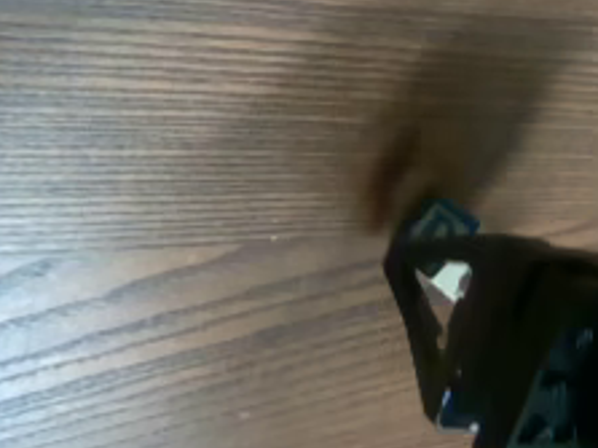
How much more distant from the viewpoint is the point at column 352, row 371 than the point at column 132, row 76, in m?
by 0.112 m
So how far away from us is the point at column 63, row 331 in this picture, in m?
It's 0.302 m away.
Tell me the distance from the camera to the point at column 14, row 89. [m]
0.253 m, roughly.
The point at column 127, row 183 from the point at column 352, row 371, distance, in m?
Around 0.146 m, point to point.
Estimate the camera's range to the point at column 28, row 403. [m]
Maybe 0.309 m.
